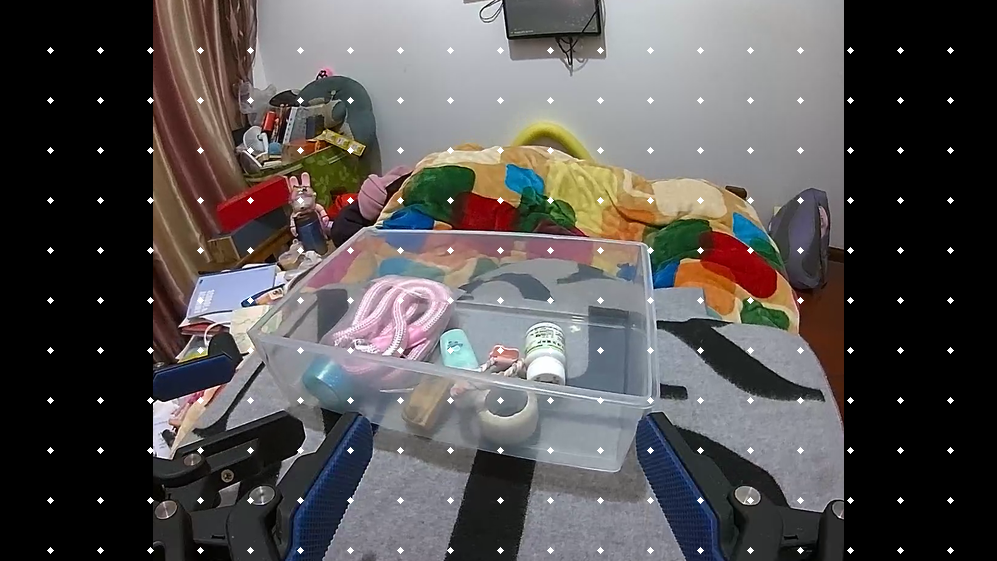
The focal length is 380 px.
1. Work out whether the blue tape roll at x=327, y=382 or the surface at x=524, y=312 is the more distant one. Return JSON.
{"estimate": "surface at x=524, y=312"}
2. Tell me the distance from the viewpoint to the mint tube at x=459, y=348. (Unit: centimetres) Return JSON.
{"estimate_cm": 27.2}
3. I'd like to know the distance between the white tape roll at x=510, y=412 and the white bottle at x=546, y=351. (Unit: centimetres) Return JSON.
{"estimate_cm": 7.0}
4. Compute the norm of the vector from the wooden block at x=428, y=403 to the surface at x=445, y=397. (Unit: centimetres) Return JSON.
{"estimate_cm": 1.5}
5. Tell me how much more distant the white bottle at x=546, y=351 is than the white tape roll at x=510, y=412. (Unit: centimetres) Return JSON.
{"estimate_cm": 6.2}
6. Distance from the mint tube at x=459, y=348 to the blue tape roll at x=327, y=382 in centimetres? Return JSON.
{"estimate_cm": 9.9}
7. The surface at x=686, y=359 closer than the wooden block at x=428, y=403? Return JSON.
{"estimate": false}
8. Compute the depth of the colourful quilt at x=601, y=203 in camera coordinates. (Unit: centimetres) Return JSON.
{"estimate_cm": 82.5}
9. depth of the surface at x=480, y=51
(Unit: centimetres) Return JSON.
{"estimate_cm": 147.1}
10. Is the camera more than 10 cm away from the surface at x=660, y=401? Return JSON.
{"estimate": true}
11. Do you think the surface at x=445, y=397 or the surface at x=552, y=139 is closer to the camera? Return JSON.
{"estimate": "surface at x=445, y=397"}
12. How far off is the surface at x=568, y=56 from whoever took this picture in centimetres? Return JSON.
{"estimate_cm": 139.5}
